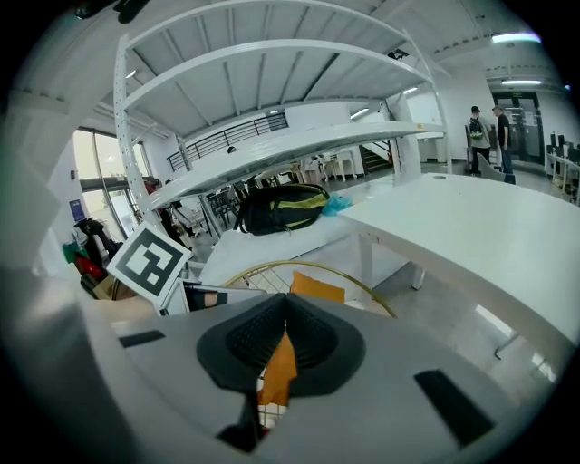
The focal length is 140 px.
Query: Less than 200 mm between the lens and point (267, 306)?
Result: yes
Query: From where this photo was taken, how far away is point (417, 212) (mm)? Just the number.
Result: 243
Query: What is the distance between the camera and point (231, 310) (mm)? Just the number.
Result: 75
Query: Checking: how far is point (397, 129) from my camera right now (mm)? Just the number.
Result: 465
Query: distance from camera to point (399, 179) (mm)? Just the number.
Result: 976
